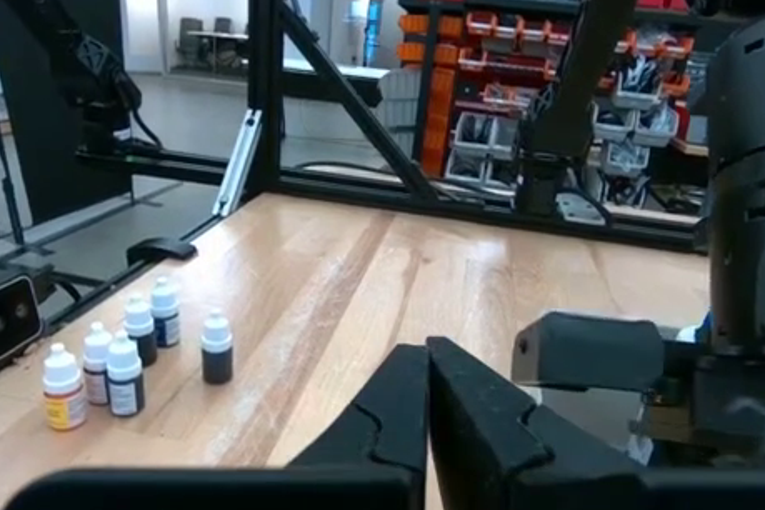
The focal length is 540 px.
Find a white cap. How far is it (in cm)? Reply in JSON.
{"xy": [215, 339], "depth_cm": 33.0}
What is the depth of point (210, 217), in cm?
62.0
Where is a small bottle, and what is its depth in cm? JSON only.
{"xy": [64, 387], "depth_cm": 28.3}
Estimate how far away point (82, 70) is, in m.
0.663
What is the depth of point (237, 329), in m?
0.404
